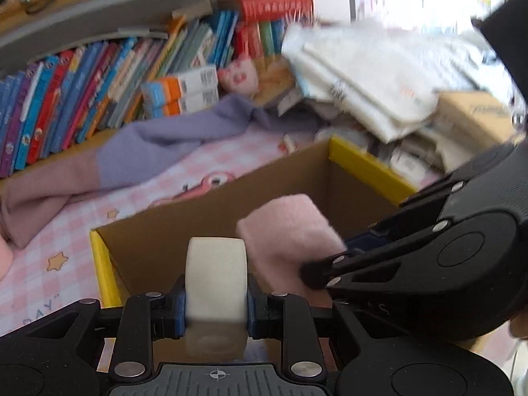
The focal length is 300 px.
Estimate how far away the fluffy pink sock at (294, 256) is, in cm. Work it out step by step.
True size ≈ 5.7 cm
Edges: (262, 279), (333, 229)
Apparent size = √((333 - 262)² + (279 - 229)²) = 87 px
Depth = focal length · true size / apparent size = 300 · 5.7 / 87 = 19.7 cm
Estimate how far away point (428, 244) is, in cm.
9.5
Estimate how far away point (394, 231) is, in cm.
15.0
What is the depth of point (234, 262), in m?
0.124
